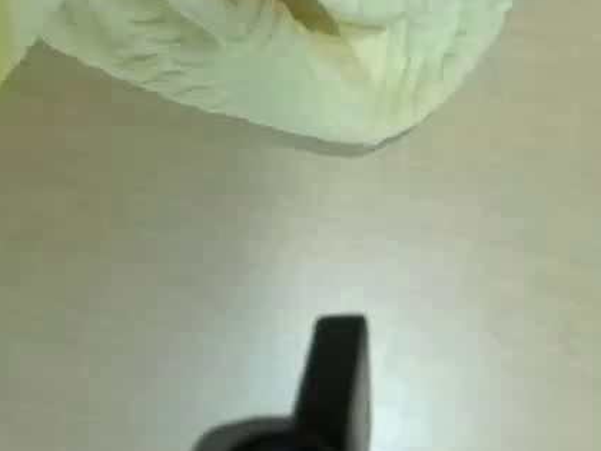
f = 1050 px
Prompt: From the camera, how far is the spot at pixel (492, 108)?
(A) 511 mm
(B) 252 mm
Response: (A) 511 mm

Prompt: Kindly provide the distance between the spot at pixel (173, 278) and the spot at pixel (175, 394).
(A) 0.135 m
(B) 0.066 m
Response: (B) 0.066 m

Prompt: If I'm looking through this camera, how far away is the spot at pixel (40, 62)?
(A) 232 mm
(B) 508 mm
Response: (B) 508 mm

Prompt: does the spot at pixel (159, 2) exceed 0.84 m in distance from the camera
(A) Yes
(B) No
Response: (B) No

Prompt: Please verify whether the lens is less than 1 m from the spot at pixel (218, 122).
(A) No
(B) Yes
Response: (B) Yes

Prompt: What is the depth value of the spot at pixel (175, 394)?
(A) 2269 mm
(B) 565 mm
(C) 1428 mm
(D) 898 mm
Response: (B) 565 mm

